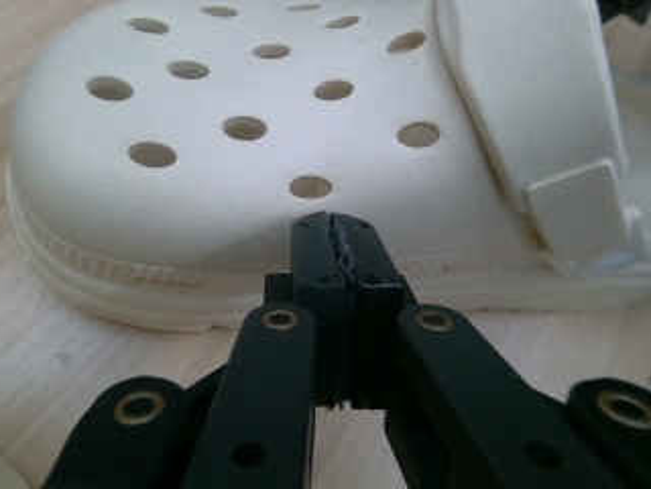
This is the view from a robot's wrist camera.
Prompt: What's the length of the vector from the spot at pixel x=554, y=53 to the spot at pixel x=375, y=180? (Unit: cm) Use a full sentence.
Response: Between the spot at pixel x=554, y=53 and the spot at pixel x=375, y=180, the distance is 5.6 cm.

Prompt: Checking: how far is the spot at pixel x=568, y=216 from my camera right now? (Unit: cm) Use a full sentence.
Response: Judging by eye, the spot at pixel x=568, y=216 is 12.7 cm from the camera.

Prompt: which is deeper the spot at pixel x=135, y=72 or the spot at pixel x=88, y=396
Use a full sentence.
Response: Checking the spot at pixel x=135, y=72 against the spot at pixel x=88, y=396, the farther from the camera turns out to be the spot at pixel x=88, y=396.

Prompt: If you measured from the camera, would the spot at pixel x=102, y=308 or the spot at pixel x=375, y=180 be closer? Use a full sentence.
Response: Comparing how far the spot at pixel x=102, y=308 and the spot at pixel x=375, y=180 are from the camera, the nearer is the spot at pixel x=375, y=180.

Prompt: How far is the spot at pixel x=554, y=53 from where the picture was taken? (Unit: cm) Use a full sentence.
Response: Judging by eye, the spot at pixel x=554, y=53 is 11.3 cm from the camera.

